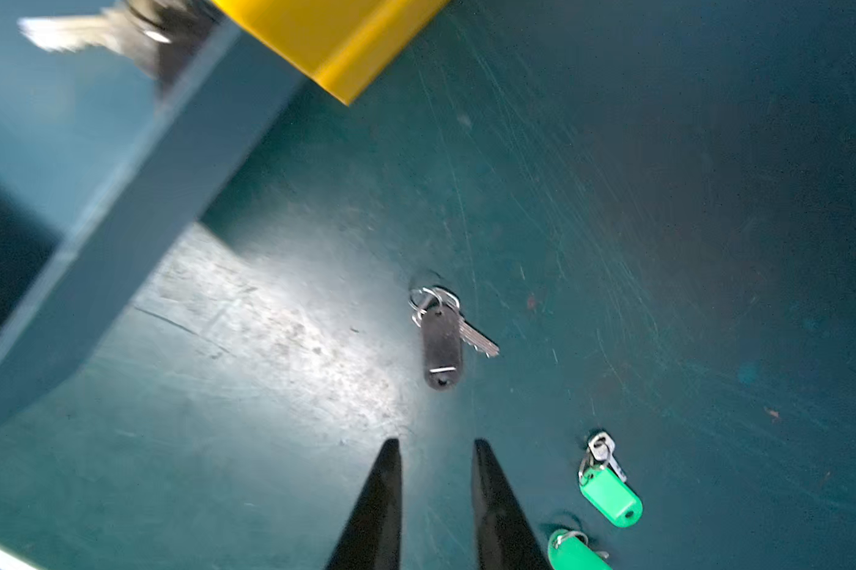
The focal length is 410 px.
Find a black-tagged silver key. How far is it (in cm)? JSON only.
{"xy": [441, 318], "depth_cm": 23.1}
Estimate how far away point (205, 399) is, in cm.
23.0
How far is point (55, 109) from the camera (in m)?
0.198
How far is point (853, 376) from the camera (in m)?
0.255
